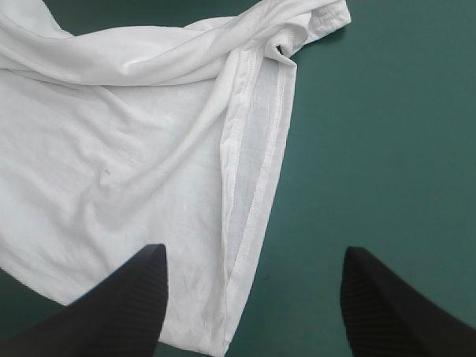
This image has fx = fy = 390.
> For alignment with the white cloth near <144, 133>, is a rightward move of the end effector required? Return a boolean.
false
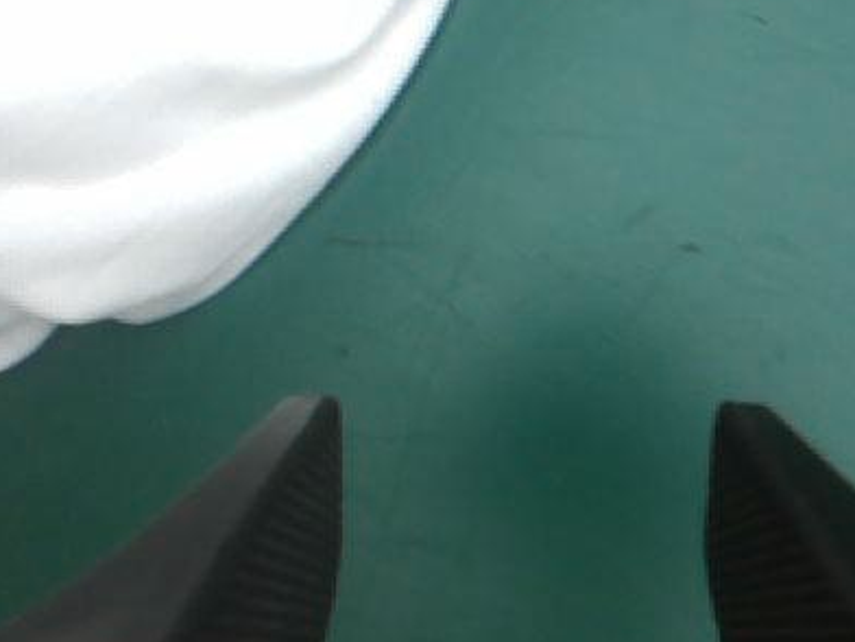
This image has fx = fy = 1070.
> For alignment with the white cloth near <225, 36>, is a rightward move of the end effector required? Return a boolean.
false
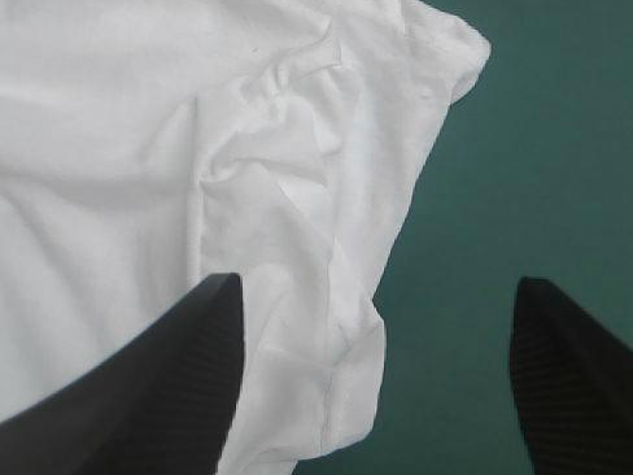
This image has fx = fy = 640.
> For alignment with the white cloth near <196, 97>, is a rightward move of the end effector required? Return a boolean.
false
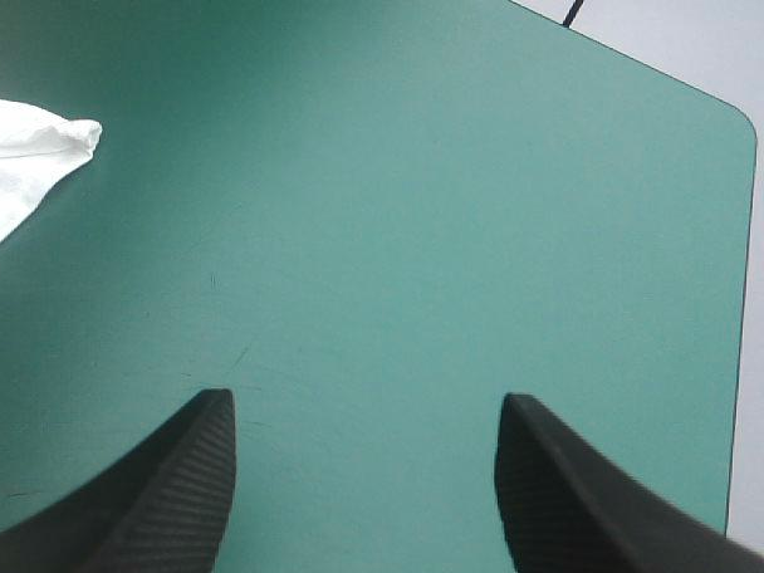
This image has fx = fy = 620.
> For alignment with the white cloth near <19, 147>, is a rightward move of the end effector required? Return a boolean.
false
